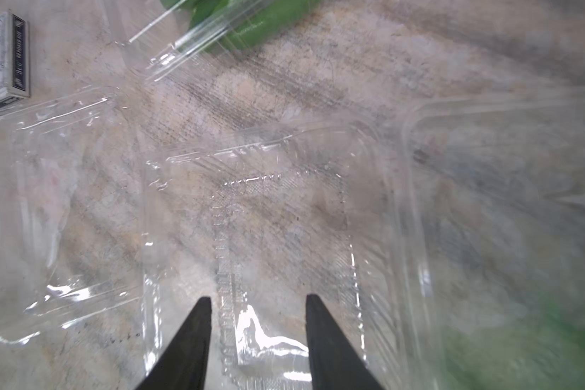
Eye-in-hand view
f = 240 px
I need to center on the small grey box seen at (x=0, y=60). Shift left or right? left
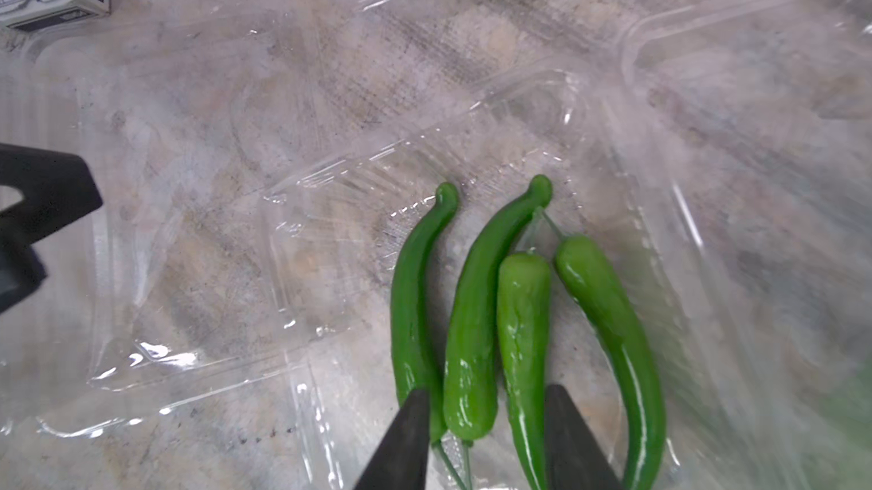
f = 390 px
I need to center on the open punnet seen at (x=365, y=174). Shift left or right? left
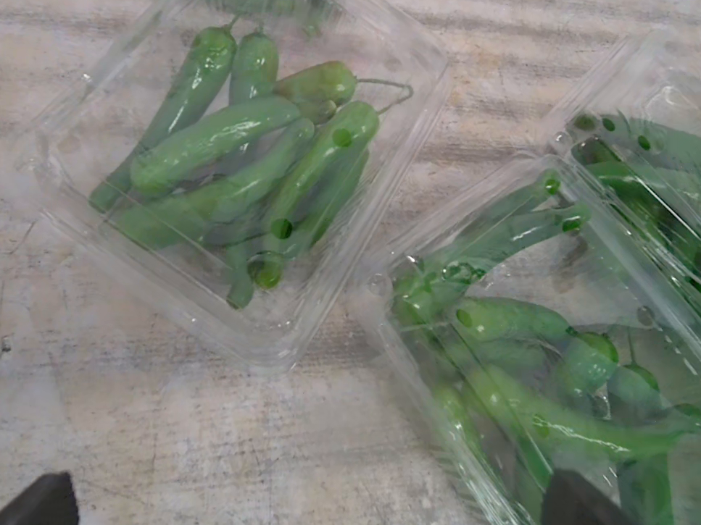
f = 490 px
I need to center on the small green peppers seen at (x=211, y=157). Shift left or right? left
